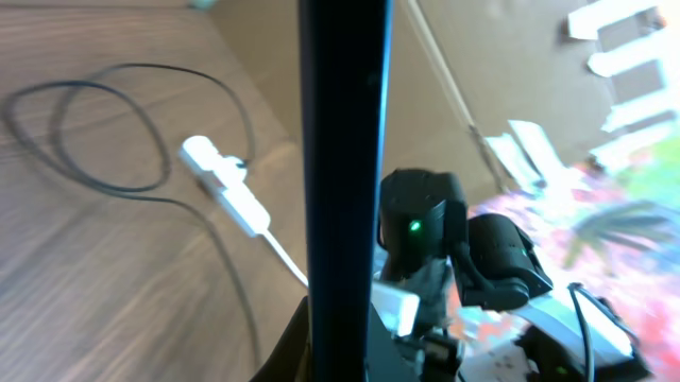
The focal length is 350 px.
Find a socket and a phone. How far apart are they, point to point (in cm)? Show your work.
Socket: at (221, 183), depth ≈ 57.5 cm
Phone: at (342, 159), depth ≈ 5.0 cm
Offset in the image plane ≈ 19.9 cm
Depth offset = 57.5 − 5.0 = 52.5 cm
Distance = √(offset in the image plane² + depth offset²) = √(19.9² + 52.5²) = 56.1 cm
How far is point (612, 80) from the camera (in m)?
0.789
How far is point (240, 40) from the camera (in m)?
0.882
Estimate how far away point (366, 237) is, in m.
0.055
